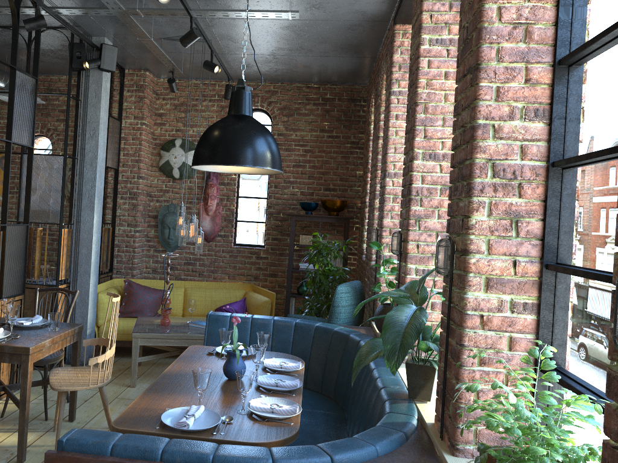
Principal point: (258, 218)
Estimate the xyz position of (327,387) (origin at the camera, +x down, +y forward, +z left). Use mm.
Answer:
(1207, 3782, -493)

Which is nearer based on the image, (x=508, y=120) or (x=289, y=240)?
(x=508, y=120)

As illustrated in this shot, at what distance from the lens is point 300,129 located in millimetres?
6642

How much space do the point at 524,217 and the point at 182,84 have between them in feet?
18.4

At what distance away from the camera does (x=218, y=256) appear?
675cm

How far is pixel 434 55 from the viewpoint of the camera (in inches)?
119

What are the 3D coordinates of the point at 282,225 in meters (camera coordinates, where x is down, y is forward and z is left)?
(0.10, 6.67, -0.30)

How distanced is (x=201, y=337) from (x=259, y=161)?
2.54m

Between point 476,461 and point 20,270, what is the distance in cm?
406

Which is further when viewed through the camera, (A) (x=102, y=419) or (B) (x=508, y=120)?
(A) (x=102, y=419)

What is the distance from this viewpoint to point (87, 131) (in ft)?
17.6

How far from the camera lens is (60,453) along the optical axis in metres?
1.75

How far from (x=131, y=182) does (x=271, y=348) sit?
3277 mm

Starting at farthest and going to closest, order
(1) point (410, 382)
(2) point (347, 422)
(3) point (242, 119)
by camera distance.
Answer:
(2) point (347, 422)
(3) point (242, 119)
(1) point (410, 382)

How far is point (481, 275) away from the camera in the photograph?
1829mm

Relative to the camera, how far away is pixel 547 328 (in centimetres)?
178

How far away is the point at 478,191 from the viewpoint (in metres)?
1.82

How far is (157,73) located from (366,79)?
2.57 metres

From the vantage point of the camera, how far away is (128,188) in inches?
256

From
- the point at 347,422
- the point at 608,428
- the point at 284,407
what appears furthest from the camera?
the point at 347,422

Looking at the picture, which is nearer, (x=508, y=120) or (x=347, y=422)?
(x=508, y=120)

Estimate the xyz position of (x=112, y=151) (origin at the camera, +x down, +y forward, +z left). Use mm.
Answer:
(-795, 6323, 1737)

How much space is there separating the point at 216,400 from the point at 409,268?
1.29 m
